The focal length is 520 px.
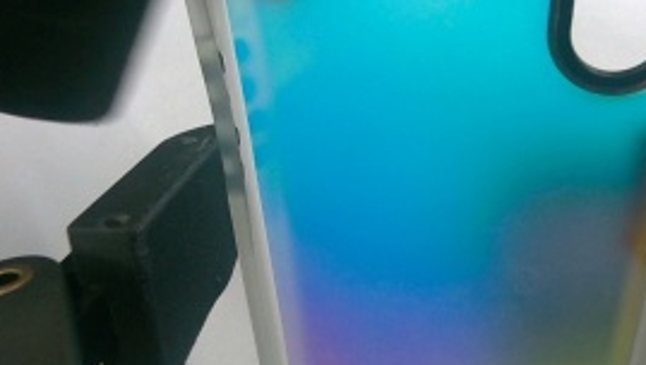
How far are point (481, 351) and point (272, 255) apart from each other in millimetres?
40

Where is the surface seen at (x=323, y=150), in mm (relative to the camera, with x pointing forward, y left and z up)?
(76, 0, 5)

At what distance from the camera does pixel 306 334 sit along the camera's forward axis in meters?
0.093

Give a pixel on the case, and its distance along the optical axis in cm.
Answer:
[464, 193], 7.5 cm

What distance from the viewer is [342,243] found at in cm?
8.3

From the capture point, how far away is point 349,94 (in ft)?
0.235

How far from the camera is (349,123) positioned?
0.242 feet

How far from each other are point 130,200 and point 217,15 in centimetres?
2.9

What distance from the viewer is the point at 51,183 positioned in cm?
29.9

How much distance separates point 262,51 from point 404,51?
0.019 m

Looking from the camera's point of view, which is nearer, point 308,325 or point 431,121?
point 431,121

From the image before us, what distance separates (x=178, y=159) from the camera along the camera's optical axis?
3.44 inches

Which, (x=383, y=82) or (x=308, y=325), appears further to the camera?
(x=308, y=325)

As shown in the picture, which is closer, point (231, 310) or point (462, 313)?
point (462, 313)

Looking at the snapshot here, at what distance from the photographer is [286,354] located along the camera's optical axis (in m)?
0.096

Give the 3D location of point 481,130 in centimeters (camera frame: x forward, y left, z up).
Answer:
(7.1, -2.2, 0.7)

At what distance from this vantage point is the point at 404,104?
0.071 m
